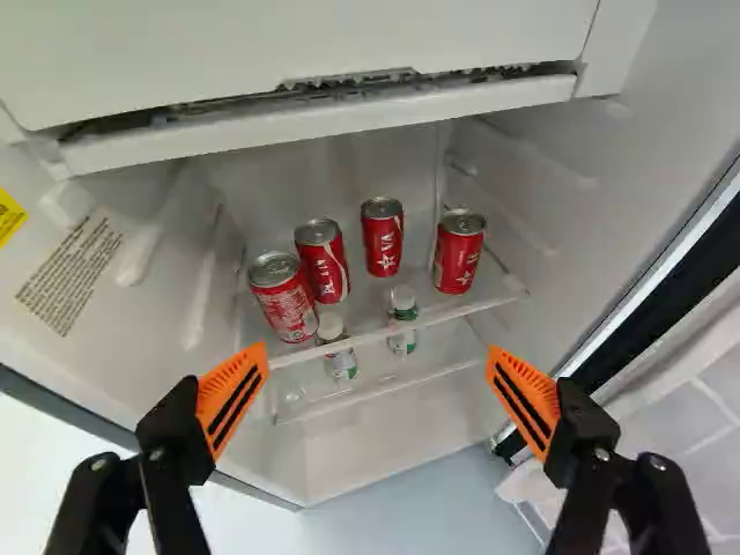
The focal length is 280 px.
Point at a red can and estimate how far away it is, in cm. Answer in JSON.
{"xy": [382, 213], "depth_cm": 35.2}
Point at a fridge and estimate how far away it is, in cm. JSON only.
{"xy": [174, 135], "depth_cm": 15.1}
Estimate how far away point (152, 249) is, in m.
0.222
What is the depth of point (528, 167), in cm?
32.1
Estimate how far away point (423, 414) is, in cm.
63.0
